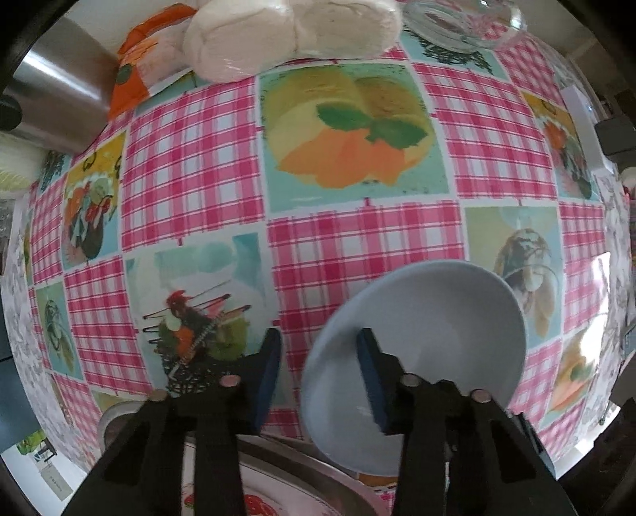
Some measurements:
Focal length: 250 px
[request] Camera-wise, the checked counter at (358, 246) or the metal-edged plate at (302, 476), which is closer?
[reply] the metal-edged plate
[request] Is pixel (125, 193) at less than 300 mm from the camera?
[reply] yep
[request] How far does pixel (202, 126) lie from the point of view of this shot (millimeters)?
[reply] roughly 137 mm
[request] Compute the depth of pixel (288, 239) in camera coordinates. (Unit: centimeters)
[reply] roughly 14.1 cm
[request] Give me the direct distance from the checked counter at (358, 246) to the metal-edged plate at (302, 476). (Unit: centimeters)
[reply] roughly 13.3 cm
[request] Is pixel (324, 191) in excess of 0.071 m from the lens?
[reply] yep
